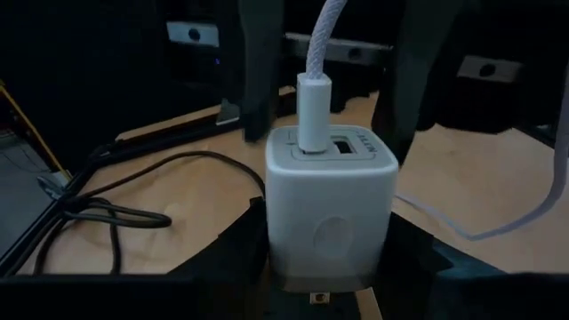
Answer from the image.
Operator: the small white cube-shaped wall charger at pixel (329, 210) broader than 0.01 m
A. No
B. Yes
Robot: B
